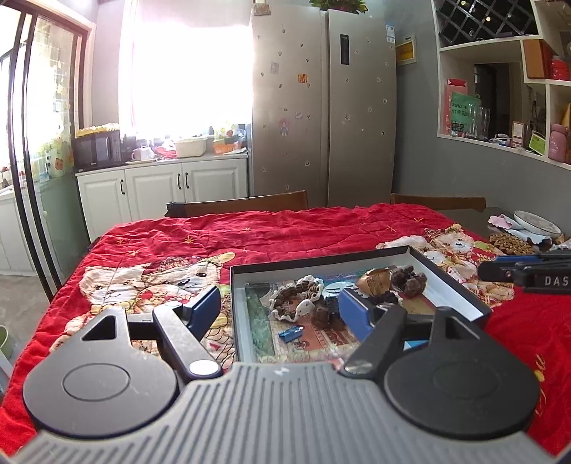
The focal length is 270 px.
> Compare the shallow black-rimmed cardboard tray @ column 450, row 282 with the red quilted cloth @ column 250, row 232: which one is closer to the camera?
Closer: the shallow black-rimmed cardboard tray
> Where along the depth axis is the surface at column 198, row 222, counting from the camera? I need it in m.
The depth is 0.636 m.
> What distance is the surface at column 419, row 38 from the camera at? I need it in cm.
Depth: 118.6 cm.
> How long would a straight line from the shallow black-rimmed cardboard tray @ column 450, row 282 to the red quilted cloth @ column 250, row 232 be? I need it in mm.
414 mm or so.
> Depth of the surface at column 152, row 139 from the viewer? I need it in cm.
Its depth is about 188.5 cm.
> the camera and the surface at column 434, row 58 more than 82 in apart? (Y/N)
N
